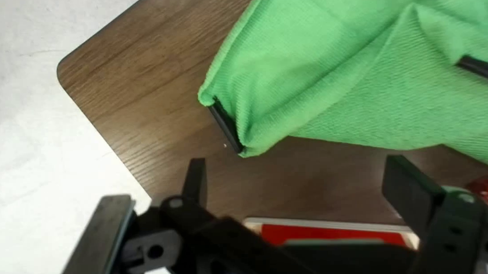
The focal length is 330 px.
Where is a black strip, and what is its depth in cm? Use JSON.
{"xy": [225, 125], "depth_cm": 26.1}
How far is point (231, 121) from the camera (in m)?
0.265
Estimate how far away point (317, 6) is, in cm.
22.2
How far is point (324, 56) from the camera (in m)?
0.238
